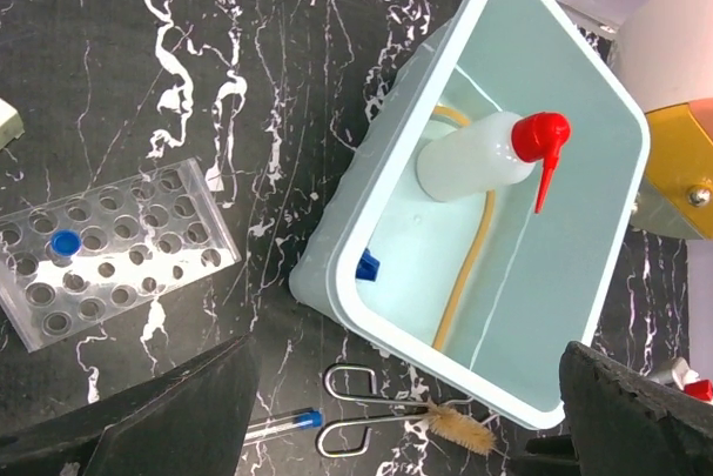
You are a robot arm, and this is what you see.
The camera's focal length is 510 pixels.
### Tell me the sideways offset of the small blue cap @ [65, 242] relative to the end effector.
Left 17.5 cm

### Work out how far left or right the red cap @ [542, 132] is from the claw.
Right 9.6 cm

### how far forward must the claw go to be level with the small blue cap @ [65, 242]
9.8 cm

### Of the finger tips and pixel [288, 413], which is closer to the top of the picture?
The finger tips

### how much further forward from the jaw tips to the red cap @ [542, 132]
23.9 cm

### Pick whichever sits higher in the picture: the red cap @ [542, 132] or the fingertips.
The red cap @ [542, 132]

